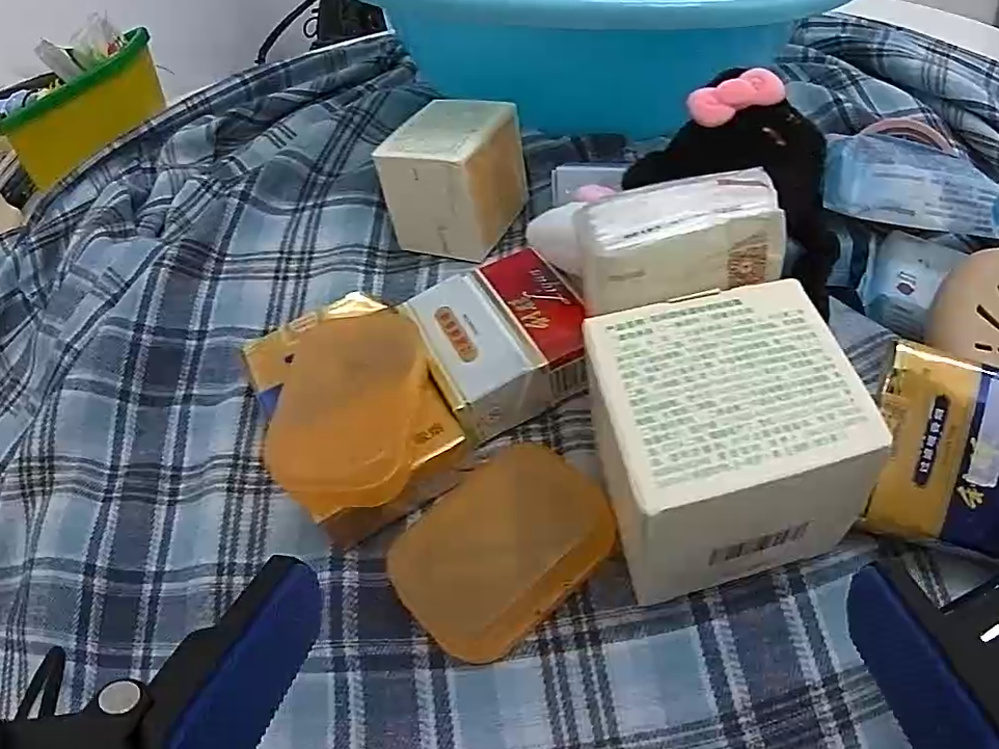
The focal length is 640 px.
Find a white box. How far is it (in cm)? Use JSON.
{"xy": [744, 443], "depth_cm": 13.0}
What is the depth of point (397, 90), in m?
0.327
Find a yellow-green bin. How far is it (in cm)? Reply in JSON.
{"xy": [109, 100], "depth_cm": 34.2}
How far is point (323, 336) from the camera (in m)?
0.186
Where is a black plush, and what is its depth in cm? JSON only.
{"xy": [779, 142], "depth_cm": 19.4}
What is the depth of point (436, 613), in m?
0.152
